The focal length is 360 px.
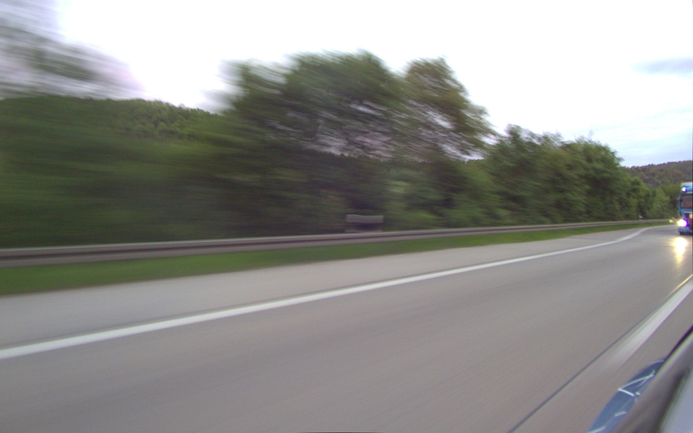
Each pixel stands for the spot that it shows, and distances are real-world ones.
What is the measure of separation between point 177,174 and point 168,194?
884 mm

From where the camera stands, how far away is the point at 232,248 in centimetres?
879

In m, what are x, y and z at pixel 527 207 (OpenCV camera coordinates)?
(15.37, -0.40, 29.65)

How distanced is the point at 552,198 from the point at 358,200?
24.1 m

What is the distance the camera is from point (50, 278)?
21.4 ft

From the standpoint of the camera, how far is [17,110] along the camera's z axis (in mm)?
9498

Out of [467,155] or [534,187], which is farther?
[534,187]

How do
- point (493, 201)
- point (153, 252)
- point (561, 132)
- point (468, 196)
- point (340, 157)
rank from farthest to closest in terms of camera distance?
1. point (561, 132)
2. point (493, 201)
3. point (468, 196)
4. point (340, 157)
5. point (153, 252)

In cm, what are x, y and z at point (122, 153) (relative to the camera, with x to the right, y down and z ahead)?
(-699, -181, 1144)

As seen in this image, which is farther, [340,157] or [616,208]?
[616,208]

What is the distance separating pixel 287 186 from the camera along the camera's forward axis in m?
15.9

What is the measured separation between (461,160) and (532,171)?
971 cm

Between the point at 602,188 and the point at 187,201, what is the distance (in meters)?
49.2

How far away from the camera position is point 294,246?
9.95m

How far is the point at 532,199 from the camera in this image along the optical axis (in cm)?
3049

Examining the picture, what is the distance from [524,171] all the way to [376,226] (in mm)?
16966

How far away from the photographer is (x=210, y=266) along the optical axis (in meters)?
8.48

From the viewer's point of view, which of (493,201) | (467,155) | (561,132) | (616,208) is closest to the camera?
(493,201)

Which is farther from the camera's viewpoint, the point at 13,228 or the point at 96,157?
the point at 96,157

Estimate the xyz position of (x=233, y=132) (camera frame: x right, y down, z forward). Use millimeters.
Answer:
(-4144, -2942, 13748)

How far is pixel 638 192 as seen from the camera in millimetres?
62274

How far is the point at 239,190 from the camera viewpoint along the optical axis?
14.2m

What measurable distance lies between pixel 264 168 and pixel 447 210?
47.3 feet
